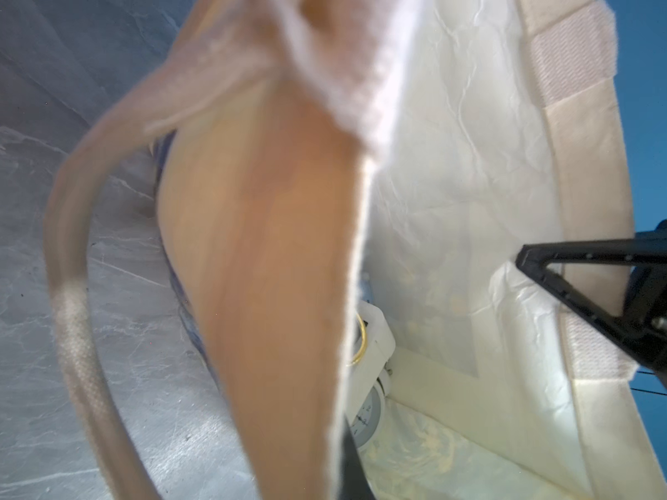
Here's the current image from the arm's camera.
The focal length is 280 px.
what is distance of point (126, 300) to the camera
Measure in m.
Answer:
0.254
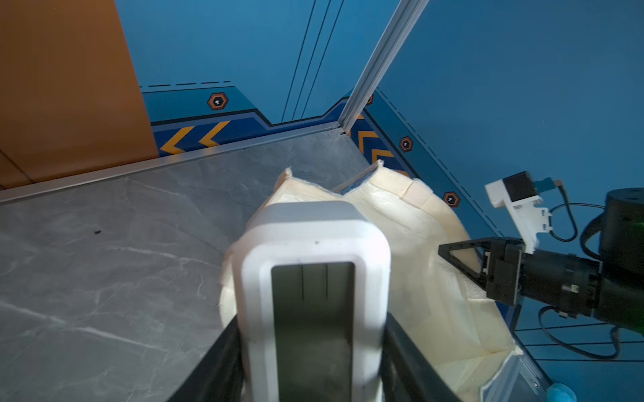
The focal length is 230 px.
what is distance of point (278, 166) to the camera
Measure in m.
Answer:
0.607
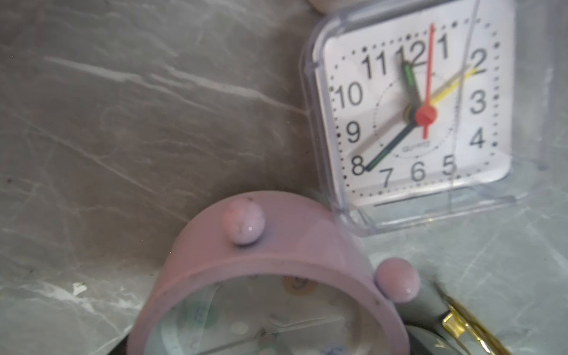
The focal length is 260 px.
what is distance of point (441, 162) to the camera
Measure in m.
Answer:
0.083
